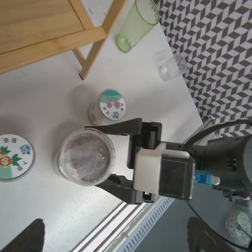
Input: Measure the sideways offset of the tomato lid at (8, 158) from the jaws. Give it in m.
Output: Left by 0.181m.
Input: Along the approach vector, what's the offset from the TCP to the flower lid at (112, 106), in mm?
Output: 315mm.
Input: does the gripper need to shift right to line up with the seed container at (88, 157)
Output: No.
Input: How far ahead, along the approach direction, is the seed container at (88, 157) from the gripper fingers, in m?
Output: 0.092m.
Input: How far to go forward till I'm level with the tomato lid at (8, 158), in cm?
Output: 16.1cm.
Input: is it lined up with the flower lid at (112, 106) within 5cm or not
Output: Yes.
